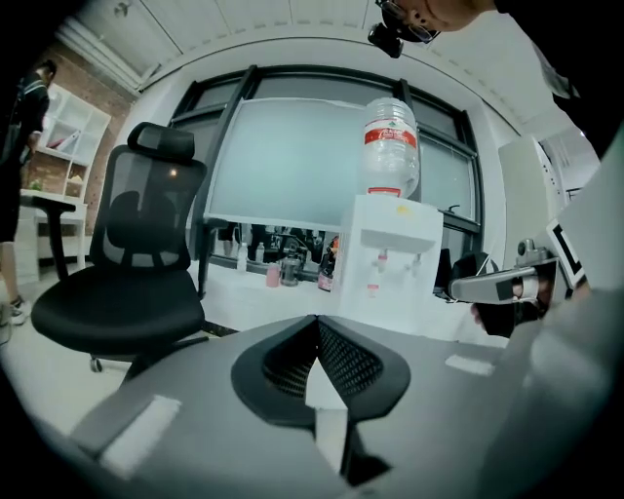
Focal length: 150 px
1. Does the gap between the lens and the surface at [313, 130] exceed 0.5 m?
Yes.
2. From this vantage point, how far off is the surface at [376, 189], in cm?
44.6 cm.
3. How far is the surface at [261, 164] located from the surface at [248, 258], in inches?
30.5 in.
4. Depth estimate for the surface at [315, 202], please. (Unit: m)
1.070 m.
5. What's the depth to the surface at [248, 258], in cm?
113.1 cm.
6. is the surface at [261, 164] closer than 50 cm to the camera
No.
